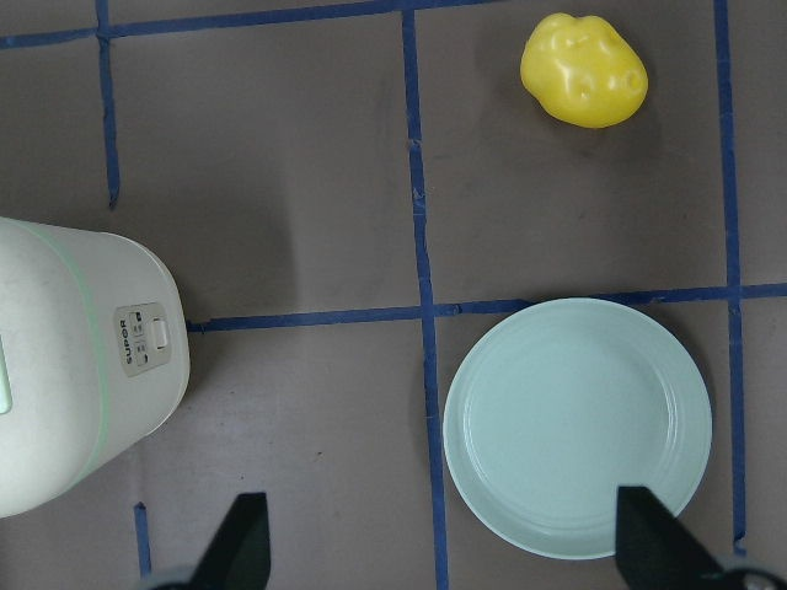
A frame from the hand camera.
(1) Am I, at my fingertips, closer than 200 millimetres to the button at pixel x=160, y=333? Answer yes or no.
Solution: No
